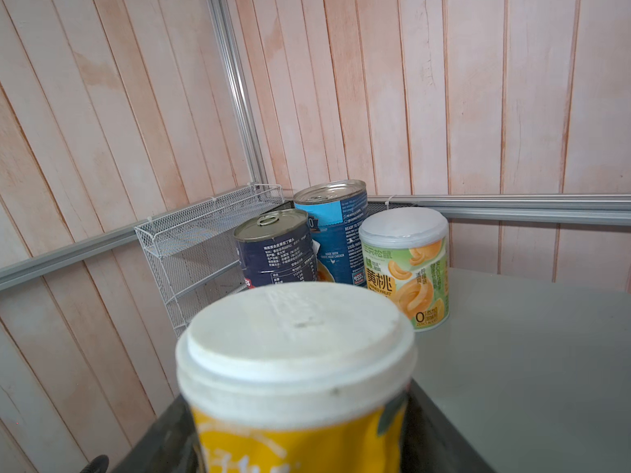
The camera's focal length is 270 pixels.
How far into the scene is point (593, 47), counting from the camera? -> 33.8 cm
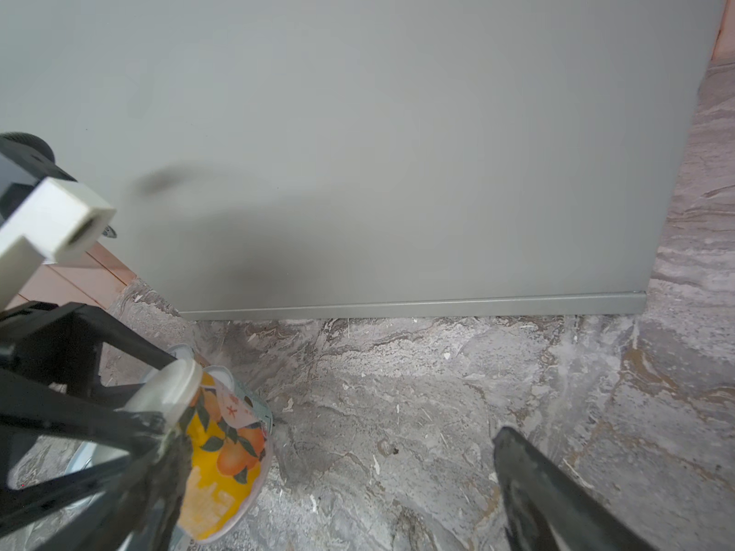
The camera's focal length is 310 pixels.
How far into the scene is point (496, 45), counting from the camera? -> 13.9 cm
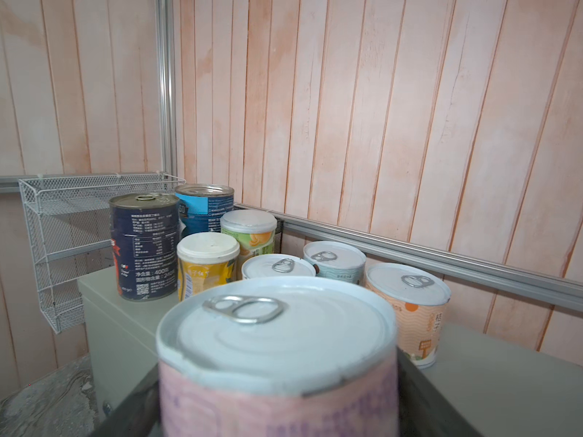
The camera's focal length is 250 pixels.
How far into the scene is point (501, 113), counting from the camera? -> 38.5 cm
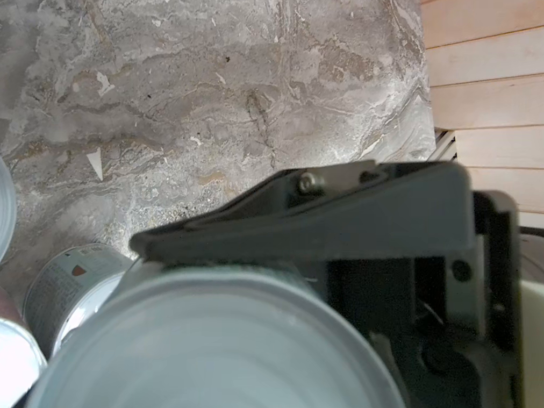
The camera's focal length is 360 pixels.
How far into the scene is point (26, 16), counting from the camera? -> 17.9 cm
